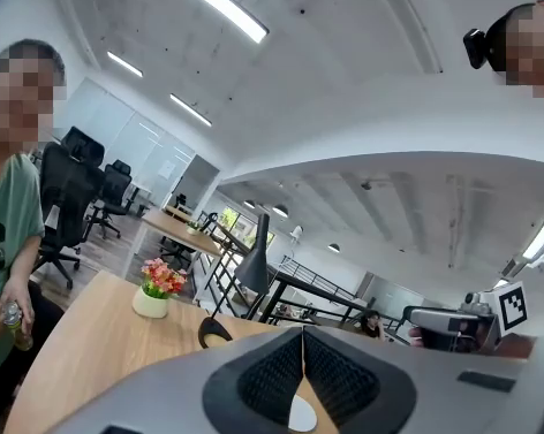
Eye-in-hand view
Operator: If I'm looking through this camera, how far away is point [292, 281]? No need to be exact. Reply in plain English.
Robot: Its depth is about 1.5 meters.
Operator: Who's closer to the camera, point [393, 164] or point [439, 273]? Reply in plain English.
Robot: The closer one is point [393, 164].
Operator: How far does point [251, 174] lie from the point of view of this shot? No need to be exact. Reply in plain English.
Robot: 3.4 meters or so.
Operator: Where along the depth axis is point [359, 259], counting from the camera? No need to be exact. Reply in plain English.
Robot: 5.9 meters, roughly.
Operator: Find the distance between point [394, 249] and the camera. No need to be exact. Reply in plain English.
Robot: Its depth is about 5.1 meters.
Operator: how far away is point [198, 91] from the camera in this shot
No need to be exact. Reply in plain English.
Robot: Approximately 4.2 meters.
